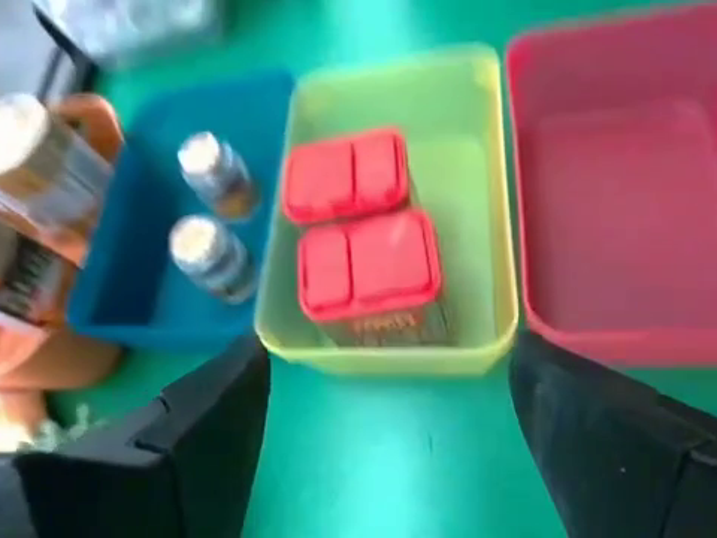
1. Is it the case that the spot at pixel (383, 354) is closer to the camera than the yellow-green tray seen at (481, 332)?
yes
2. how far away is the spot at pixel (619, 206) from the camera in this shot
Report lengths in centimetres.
approx. 29.4 centimetres
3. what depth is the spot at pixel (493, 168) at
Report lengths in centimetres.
approx. 30.0 centimetres
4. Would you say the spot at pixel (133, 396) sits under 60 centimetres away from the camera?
yes
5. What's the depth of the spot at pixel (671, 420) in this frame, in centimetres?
approx. 6.6 centimetres
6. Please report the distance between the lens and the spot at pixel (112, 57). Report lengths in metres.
approx. 0.477 metres
